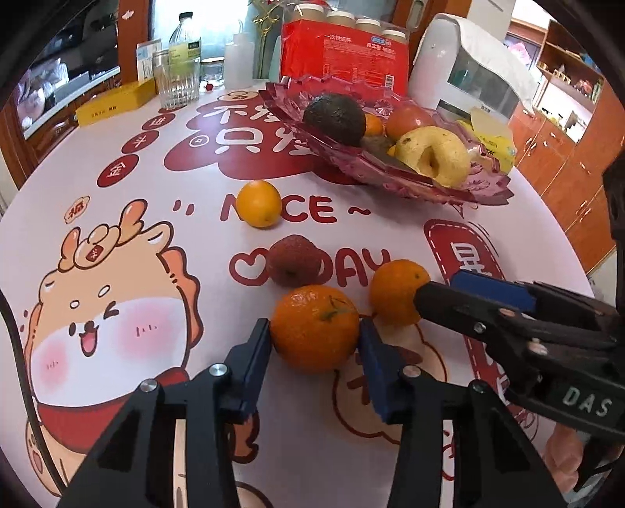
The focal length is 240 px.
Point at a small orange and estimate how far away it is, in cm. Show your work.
Location: (259, 203)
Edge pixels: (246, 223), (273, 185)
Size in pixels = √((273 − 246)² + (223 − 185)²) = 47 px
Real size ≈ 3.1 cm
Depth = focal length × real size / size in pixels = 240 × 3.1 / 47 = 15.8 cm
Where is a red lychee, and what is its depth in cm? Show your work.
Location: (295, 263)
Edge pixels: (266, 261), (321, 261)
Size in pixels = 321 − 266 = 55 px
Real size ≈ 3.2 cm
Depth = focal length × real size / size in pixels = 240 × 3.2 / 55 = 14.0 cm
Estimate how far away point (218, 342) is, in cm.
12.3
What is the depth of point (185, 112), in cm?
28.8
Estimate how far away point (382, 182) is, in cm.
14.8
